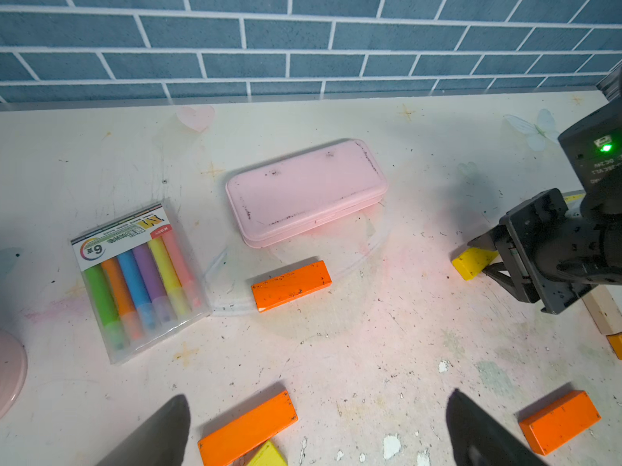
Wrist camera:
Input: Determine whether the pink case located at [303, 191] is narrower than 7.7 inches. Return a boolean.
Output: True
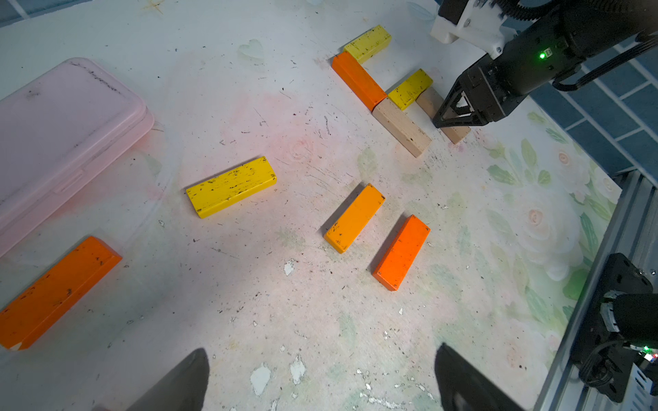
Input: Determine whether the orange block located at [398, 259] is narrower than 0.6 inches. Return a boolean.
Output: False
